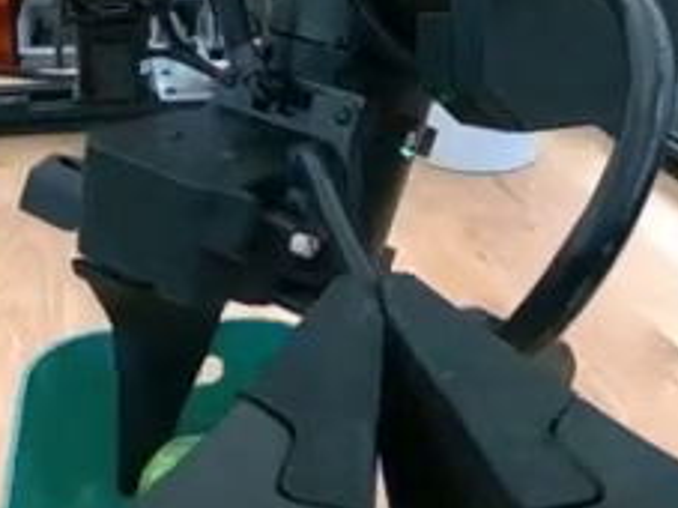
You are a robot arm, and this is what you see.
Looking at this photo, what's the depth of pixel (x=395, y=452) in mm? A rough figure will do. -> Around 90 millimetres
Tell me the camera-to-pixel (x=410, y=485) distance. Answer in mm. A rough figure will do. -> Around 88 millimetres
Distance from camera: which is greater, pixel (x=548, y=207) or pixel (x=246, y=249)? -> Pixel (x=548, y=207)
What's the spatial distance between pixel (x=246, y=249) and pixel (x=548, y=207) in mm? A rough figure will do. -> Around 392 millimetres
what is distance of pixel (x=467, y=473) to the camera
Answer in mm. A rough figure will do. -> Around 71 millimetres
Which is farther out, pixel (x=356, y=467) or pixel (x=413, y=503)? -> Pixel (x=413, y=503)
